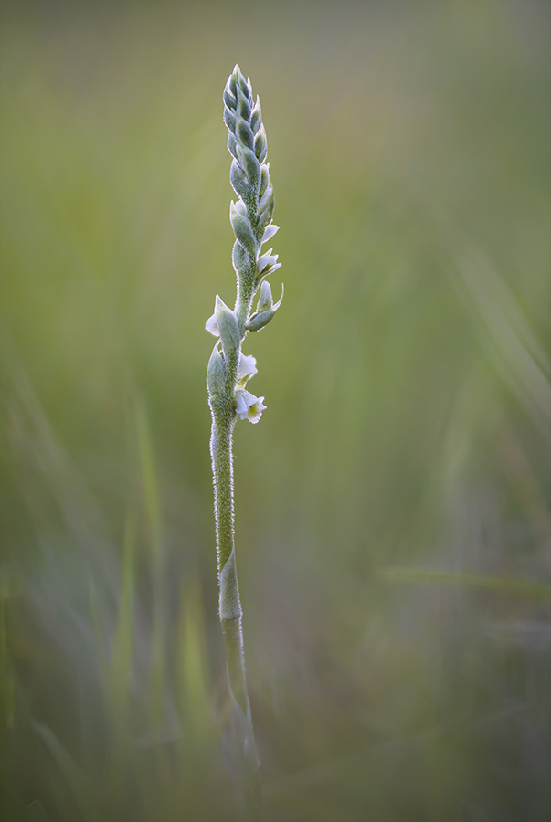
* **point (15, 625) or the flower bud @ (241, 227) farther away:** point (15, 625)
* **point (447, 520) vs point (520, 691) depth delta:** 4 cm
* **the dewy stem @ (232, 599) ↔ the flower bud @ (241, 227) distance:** 6 cm
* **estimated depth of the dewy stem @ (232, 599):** 15 cm
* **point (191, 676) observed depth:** 15 cm
